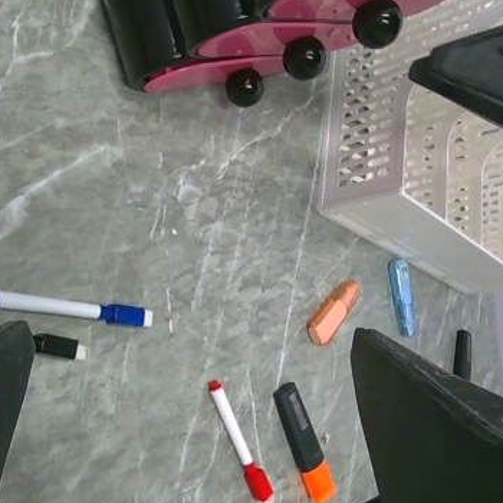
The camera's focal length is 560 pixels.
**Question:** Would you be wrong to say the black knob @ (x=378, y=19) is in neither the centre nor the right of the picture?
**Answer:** yes

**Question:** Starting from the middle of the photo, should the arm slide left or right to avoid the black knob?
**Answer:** left

